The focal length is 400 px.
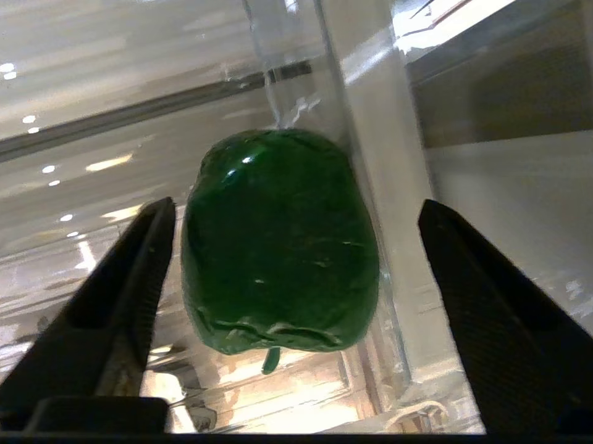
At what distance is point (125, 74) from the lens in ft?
0.745

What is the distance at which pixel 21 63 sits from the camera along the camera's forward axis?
20.6 cm

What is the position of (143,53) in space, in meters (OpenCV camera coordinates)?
(-0.090, -0.099, 0.226)

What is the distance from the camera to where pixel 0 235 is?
235 mm

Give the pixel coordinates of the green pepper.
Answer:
(280, 246)

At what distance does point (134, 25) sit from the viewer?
21.5cm

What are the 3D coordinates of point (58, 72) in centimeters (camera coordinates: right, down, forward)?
(-13.7, -8.7, 21.8)

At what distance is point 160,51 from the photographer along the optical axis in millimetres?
226

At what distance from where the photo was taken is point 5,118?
0.728ft

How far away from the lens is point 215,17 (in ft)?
0.750

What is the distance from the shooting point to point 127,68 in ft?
0.744
